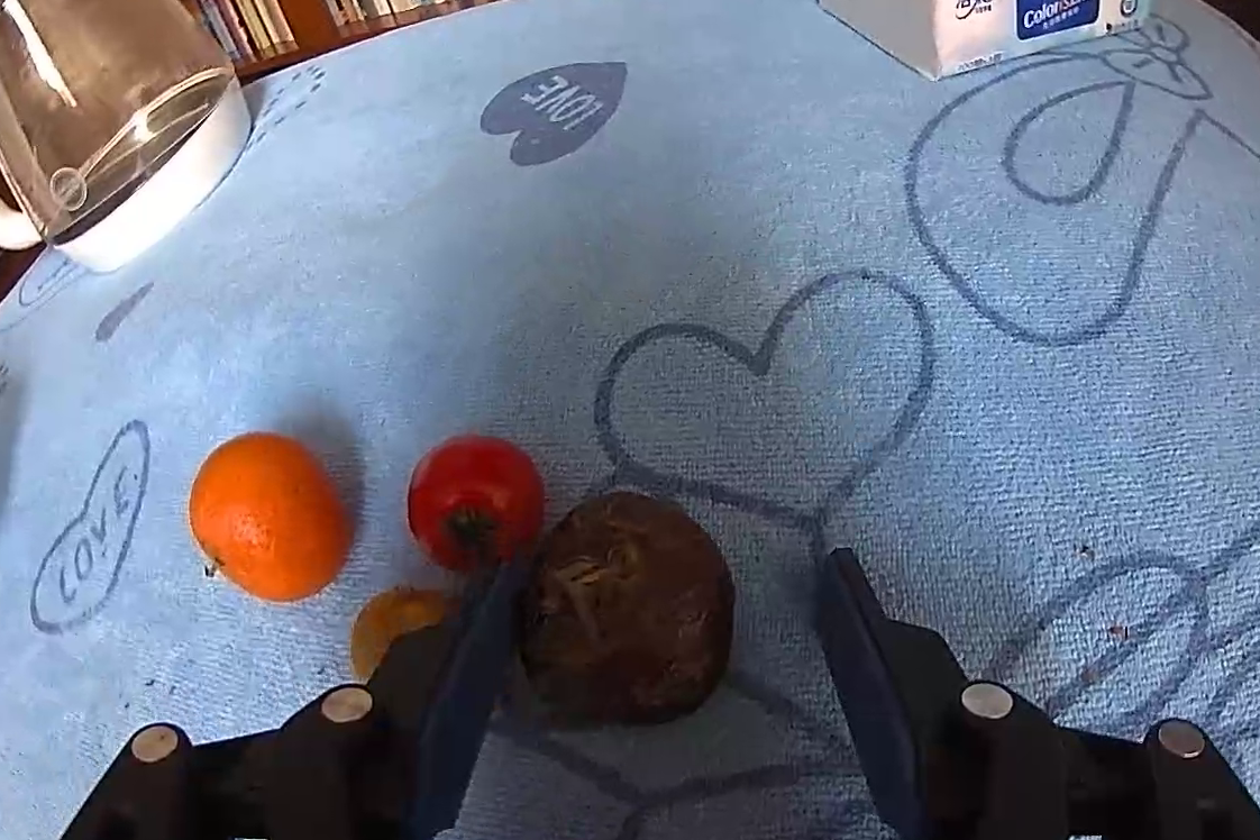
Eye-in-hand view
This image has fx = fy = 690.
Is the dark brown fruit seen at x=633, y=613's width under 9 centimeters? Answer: Yes
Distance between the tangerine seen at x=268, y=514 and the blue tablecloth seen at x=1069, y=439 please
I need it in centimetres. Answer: 16.6 centimeters
